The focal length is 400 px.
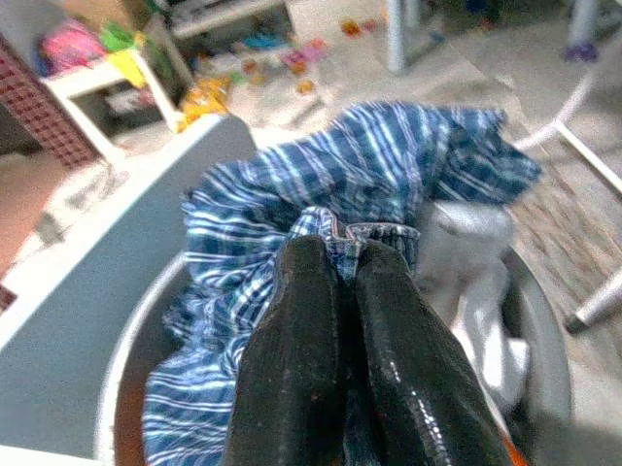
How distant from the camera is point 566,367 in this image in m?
0.23

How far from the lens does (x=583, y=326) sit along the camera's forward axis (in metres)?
0.79

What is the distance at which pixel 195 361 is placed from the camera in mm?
291

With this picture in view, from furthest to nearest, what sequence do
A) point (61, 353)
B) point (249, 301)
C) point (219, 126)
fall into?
point (219, 126) > point (61, 353) > point (249, 301)

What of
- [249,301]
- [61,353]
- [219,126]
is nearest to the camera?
[249,301]

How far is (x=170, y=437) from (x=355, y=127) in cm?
25.6

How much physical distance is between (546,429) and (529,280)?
9.9 centimetres

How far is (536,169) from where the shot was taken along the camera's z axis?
26.3 cm

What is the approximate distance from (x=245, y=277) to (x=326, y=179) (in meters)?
0.08

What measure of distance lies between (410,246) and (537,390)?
0.386ft

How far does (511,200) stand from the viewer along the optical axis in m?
0.28

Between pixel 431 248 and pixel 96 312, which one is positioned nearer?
pixel 431 248

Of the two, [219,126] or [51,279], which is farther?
[219,126]

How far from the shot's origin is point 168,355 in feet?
1.18

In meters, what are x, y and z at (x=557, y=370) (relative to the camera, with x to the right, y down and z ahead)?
(0.148, 0.083, 0.231)

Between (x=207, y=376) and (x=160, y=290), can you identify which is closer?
(x=207, y=376)

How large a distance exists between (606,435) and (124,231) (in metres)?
0.84

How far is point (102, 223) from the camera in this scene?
36.1 cm

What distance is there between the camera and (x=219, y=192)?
262 millimetres

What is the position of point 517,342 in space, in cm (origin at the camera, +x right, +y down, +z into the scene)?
(13.6, 7.3, 25.4)

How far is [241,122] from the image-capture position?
0.48 metres

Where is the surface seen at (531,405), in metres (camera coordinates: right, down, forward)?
(0.129, 0.102, 0.226)

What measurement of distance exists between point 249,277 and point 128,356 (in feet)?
0.51
